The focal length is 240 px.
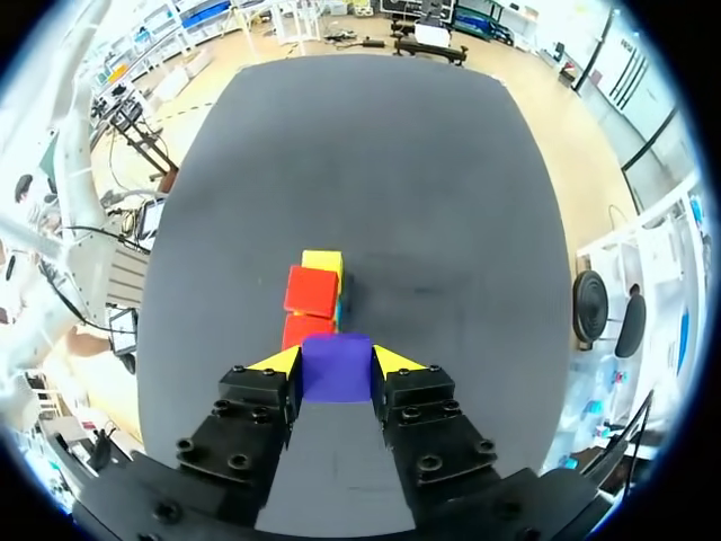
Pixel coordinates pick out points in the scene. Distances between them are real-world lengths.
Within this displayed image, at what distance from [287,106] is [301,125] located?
7.0cm

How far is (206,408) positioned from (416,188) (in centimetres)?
41.1

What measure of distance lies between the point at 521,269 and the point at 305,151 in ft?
1.149

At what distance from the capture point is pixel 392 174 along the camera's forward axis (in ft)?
0.998

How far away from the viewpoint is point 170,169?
1205mm

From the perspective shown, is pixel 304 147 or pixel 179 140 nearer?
pixel 304 147

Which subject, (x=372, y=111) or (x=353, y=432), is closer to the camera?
(x=353, y=432)

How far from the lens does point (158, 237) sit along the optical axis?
30.8 centimetres

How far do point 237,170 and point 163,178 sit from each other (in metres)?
1.434

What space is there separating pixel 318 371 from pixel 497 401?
0.874ft

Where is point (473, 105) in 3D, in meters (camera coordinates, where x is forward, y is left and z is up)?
(0.341, -0.257, 0.307)

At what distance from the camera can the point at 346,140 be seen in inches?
12.81

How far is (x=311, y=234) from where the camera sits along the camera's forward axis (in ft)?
0.945

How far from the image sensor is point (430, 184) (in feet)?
0.974

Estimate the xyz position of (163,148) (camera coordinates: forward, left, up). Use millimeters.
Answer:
(1386, 1481, 937)

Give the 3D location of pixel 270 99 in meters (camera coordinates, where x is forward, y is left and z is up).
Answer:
(0.371, 0.141, 0.316)

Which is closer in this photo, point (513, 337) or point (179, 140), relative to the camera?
point (513, 337)

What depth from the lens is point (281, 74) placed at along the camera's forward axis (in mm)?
398

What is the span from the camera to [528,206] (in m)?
0.279

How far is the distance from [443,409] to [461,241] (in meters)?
0.248

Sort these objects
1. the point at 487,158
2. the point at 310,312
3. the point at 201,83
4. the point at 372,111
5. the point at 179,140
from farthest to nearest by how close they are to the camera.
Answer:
the point at 201,83
the point at 179,140
the point at 372,111
the point at 487,158
the point at 310,312

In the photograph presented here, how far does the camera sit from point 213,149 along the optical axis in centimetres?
34.7

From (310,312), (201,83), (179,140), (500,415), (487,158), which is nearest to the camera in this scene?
(310,312)
